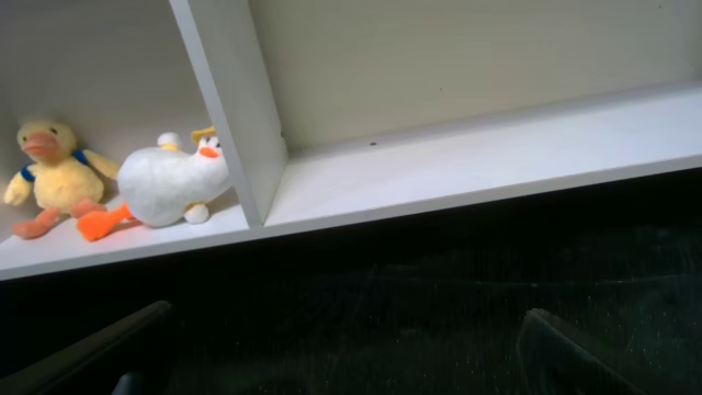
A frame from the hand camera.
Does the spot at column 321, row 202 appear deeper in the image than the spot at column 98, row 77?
Nope
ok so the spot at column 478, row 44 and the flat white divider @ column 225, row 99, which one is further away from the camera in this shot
The spot at column 478, row 44
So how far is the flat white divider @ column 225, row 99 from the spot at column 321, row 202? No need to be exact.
13 centimetres
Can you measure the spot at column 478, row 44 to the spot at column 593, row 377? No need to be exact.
42 centimetres
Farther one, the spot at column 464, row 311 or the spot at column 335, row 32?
The spot at column 335, row 32
